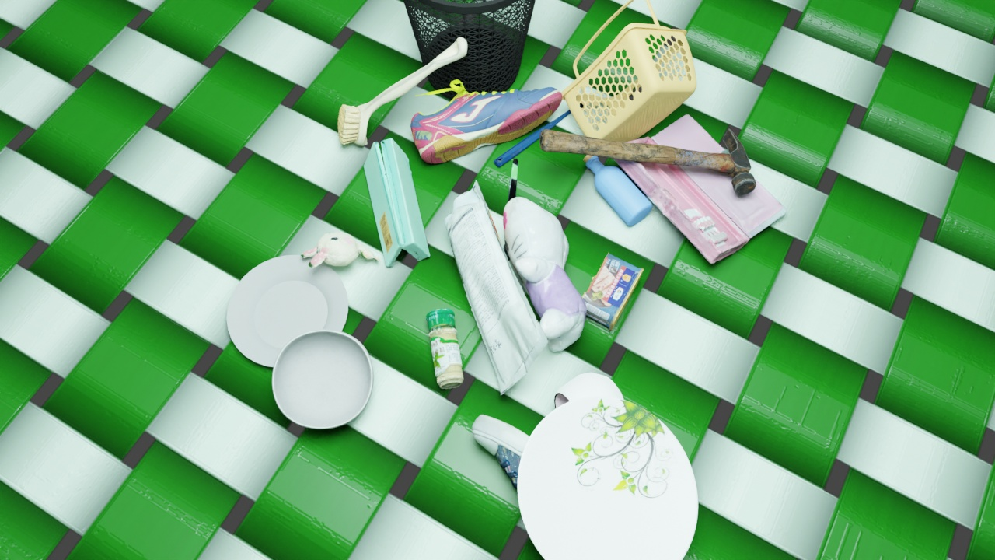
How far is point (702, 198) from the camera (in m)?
1.077
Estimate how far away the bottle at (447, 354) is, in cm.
100.2
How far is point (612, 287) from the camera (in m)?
1.004
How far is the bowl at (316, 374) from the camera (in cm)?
96.5
